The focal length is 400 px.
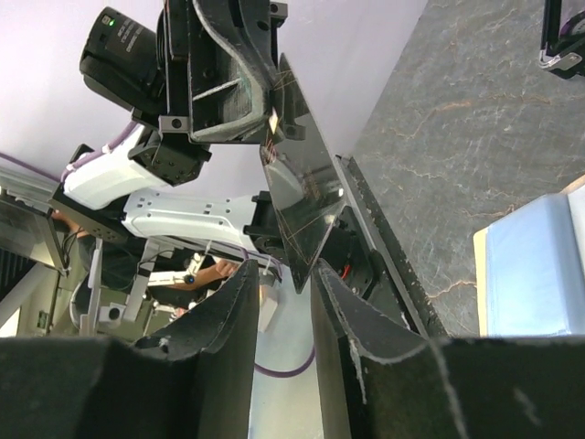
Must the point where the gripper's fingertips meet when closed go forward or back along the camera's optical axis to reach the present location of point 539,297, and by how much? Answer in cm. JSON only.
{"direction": "forward", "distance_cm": 9.5}

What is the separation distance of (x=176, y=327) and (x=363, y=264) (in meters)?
0.437

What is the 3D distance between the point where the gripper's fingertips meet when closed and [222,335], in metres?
0.073

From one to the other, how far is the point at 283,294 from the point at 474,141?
0.541m

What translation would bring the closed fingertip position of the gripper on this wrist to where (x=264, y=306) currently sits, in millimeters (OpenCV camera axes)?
(-57, 170, 701)

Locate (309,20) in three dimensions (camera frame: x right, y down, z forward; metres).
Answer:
(0.030, -0.348, 0.690)

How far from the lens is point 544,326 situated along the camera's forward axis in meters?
0.235

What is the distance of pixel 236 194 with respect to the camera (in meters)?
0.843

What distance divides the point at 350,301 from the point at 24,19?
78.2cm

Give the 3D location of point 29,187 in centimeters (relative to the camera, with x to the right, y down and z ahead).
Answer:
(-50.6, -6.1, 74.8)

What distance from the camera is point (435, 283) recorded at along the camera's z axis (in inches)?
14.55

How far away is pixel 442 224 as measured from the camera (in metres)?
0.390

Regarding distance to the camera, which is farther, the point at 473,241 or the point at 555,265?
the point at 473,241

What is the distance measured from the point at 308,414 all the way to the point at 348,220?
275 millimetres

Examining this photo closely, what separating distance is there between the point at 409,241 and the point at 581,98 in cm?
20.8

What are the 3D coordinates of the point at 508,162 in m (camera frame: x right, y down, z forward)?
(0.181, -0.048, 0.331)

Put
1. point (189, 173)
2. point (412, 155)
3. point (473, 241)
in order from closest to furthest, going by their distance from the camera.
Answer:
point (473, 241) < point (189, 173) < point (412, 155)

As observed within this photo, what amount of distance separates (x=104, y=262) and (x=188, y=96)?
2.123 feet

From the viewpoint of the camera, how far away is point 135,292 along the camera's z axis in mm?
872

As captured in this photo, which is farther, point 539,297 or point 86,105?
point 86,105

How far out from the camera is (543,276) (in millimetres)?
248

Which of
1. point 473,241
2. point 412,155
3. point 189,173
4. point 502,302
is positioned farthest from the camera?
point 412,155

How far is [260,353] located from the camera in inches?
33.46

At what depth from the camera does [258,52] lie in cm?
20.1

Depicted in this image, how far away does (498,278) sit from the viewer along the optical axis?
0.283 m

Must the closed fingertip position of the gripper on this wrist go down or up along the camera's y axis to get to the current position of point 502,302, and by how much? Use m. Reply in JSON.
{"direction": "down", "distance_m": 0.039}
